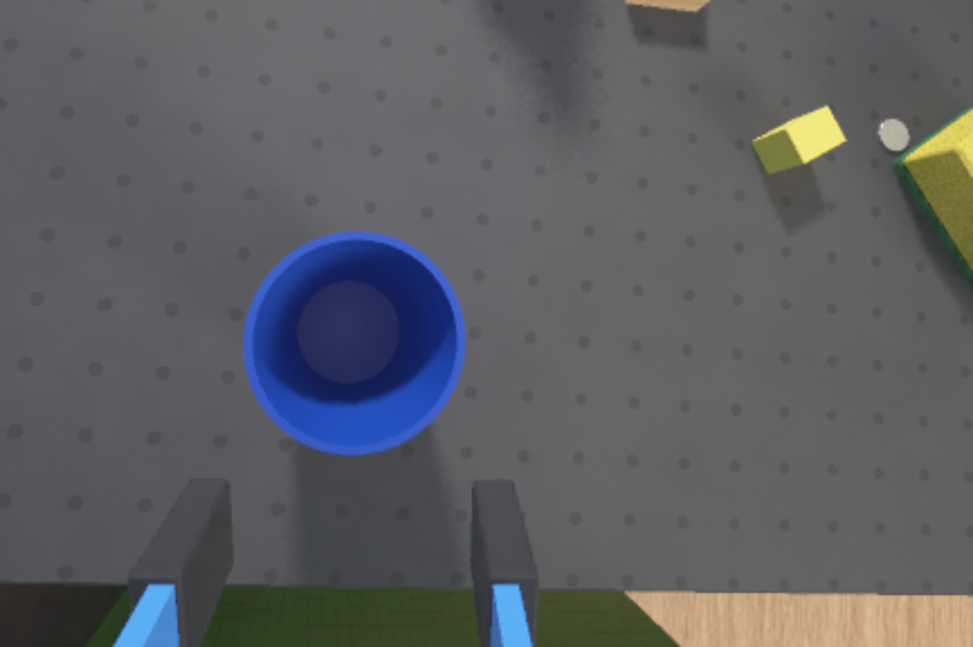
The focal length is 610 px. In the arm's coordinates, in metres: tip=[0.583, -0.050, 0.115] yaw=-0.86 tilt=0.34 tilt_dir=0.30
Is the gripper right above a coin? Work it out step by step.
Coin: pixel (893, 135)
Going straight down, the gripper lands at: (335, 382)
Error right in the image ≈ 0.323 m
Error up in the image ≈ 0.140 m
Image right, in the arm's axes = (cos(yaw), sin(yaw)) = (cos(-0.86), sin(-0.86)) = (0.652, -0.758)
Image up, in the arm's axes = (-sin(yaw), cos(yaw)) = (0.758, 0.652)
Move = error right × image right + error up × image up = 0.323 × (0.652, -0.758) + 0.140 × (0.758, 0.652) = (0.317, -0.154) m
Target = tip + move = (0.583, -0.050) + (0.317, -0.154) = (0.900, -0.204) m
Distance to move = √(0.317² + (-0.154)²) = 0.352 m
Lined up (within 0.02 m)? 0.352 ≥ 0.02, so no
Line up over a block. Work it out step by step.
Block: pixel (798, 140)
Going straight down, the gripper lands at: (335, 382)
Error right in the image ≈ 0.237 m
Error up in the image ≈ 0.126 m
Image right, in the arm's axes = (cos(yaw), sin(yaw)) = (cos(-0.86), sin(-0.86)) = (0.652, -0.758)
Image up, in the arm's axes = (-sin(yaw), cos(yaw)) = (0.758, 0.652)
Move = error right × image right + error up × image up = 0.237 × (0.652, -0.758) + 0.126 × (0.758, 0.652) = (0.250, -0.097) m
Target = tip + move = (0.583, -0.050) + (0.250, -0.097) = (0.833, -0.147) m
Distance to move = √(0.250² + (-0.097)²) = 0.268 m
Lined up before moving (within 0.02 m)? 0.268 ≥ 0.02, so no
